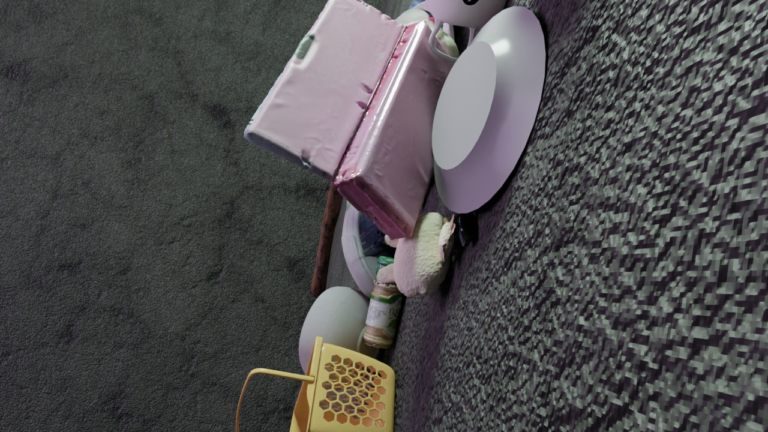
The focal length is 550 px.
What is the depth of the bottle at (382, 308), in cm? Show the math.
Opposite edges: (393, 258), (375, 347)
Real span: about 11.3 cm
Apparent span = sqrt((393 - 375)^2 + (347 - 258)^2) = 91 px
Depth = focal length * real span / apparent span = 550 * 11.3 / 91 = 68.3 cm
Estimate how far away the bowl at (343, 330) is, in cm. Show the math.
Opposite edges: (300, 365), (378, 350)
Real span: about 10.4 cm
Apparent span = sqrt((378 - 300)^2 + (365 - 350)^2) = 79 px
Depth = focal length * real span / apparent span = 550 * 10.4 / 79 = 72.4 cm
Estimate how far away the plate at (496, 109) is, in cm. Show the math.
Opposite edges: (526, 7), (450, 210)
Real span: about 18.0 cm
Apparent span = sqrt((526 - 450)^2 + (210 - 7)^2) = 217 px
Depth = focal length * real span / apparent span = 550 * 18.0 / 217 = 45.6 cm
